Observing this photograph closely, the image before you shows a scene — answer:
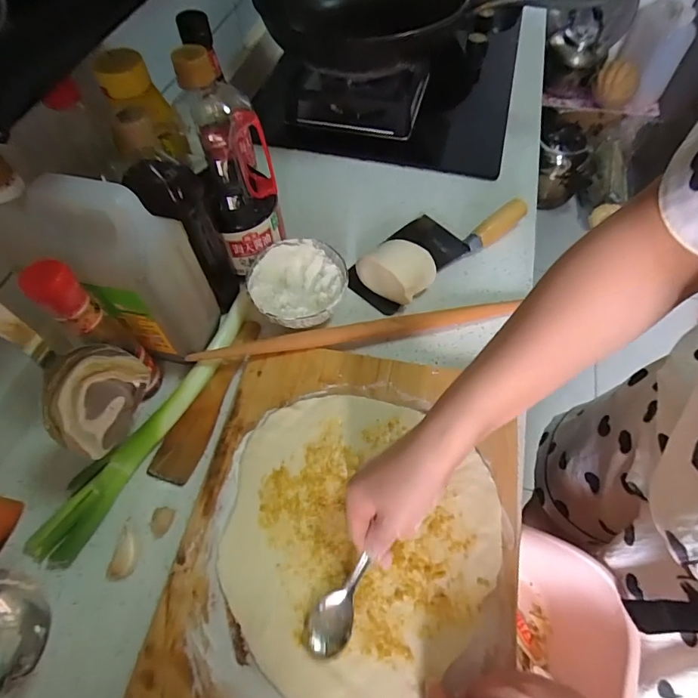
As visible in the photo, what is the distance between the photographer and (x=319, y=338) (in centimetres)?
50.3

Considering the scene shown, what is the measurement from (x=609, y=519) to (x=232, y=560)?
44.0 centimetres

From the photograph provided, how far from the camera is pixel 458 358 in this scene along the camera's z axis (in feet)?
1.693

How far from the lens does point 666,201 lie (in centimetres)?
26.3

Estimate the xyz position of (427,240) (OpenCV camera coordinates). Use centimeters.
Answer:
(11.0, -15.0, 60.3)

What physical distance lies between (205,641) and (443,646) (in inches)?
7.81

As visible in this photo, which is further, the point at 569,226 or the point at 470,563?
the point at 569,226

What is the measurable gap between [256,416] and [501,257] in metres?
0.387

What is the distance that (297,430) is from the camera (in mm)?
452

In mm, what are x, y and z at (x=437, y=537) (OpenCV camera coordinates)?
(82, 174, 401)

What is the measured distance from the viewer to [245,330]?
54.5cm

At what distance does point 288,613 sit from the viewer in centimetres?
37.1

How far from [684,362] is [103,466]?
55.4 centimetres

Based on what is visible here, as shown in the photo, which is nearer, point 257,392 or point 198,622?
point 198,622

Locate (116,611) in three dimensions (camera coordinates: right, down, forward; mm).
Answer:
(-212, 239, 396)

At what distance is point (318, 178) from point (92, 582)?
615 millimetres

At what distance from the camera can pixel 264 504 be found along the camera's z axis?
416 millimetres

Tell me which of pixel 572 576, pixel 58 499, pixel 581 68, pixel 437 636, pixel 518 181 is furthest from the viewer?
pixel 581 68

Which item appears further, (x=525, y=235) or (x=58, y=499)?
(x=525, y=235)

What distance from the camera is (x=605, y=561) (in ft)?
1.560

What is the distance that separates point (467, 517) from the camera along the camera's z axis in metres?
0.407

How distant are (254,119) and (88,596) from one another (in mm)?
491

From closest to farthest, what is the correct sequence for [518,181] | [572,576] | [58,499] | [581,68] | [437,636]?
[437,636]
[58,499]
[572,576]
[518,181]
[581,68]
